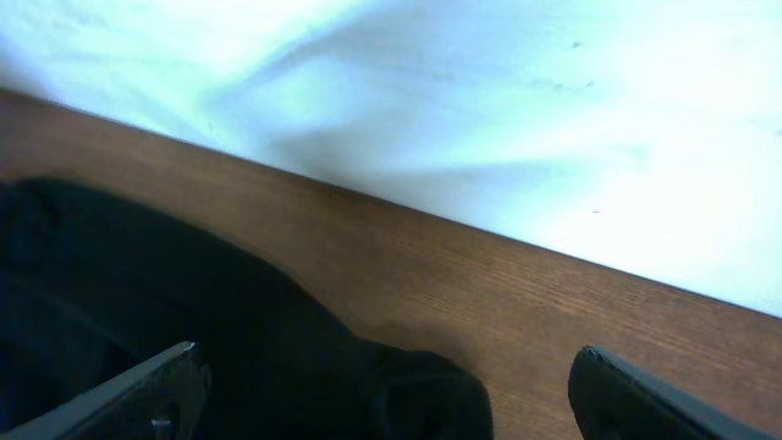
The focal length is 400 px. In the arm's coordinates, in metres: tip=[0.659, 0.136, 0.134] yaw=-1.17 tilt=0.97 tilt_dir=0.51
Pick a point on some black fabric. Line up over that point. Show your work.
Black fabric: pixel (124, 285)
Spot straight below the gripper: (423, 411)
Gap right in the image ~ -0.208 m
Gap up in the image ~ 0.079 m
Image right, in the arm's axes = (cos(yaw), sin(yaw)) = (cos(-1.17), sin(-1.17)) = (0.390, -0.921)
Image up, in the arm's axes = (-sin(yaw), cos(yaw)) = (0.921, 0.390)
Move = gap right * image right + gap up * image up = -0.208 * (0.390, -0.921) + 0.079 * (0.921, 0.390) = (-0.008, 0.222) m
Target = tip + move = (0.659, 0.136) + (-0.008, 0.222) = (0.651, 0.358) m
Length of the move = sqrt((-0.008)**2 + 0.222**2) = 0.222 m
Lined up already (within 0.02 m)? 0.222 >= 0.02, so no
